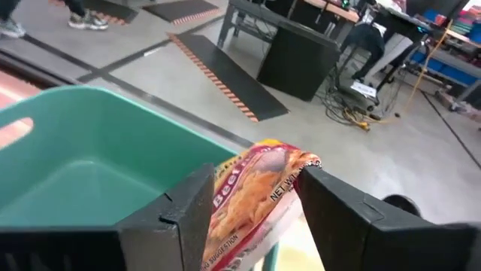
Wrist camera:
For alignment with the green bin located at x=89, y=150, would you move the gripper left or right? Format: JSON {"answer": "left"}
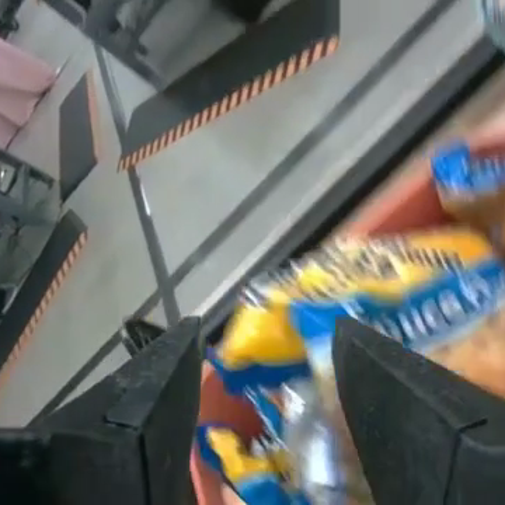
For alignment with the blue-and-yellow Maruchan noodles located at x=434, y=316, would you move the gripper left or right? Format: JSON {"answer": "right"}
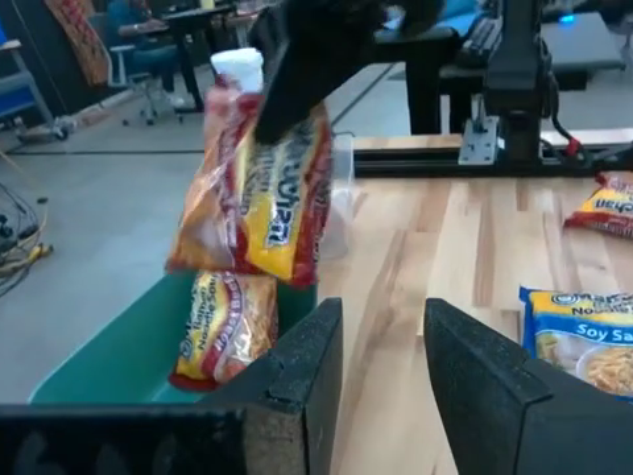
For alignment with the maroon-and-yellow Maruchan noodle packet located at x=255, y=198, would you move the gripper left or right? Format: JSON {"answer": "left"}
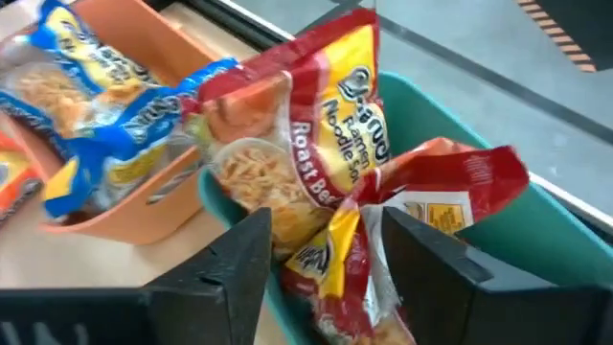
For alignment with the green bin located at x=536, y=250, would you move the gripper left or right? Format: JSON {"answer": "right"}
